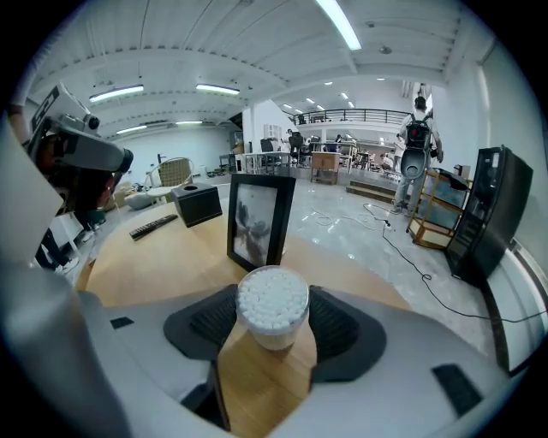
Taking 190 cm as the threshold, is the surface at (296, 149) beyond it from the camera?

Yes.

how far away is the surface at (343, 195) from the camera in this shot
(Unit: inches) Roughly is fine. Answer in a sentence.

From the lens, the surface at (343, 195) is about 87 in away.

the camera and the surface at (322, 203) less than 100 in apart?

Yes.

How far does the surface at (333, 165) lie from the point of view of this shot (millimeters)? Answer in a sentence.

Along the camera's viewing axis, the surface at (333, 165) is 2700 mm out.

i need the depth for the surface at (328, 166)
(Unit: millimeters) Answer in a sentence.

Relative to the camera, the surface at (328, 166) sits at a depth of 2788 mm.

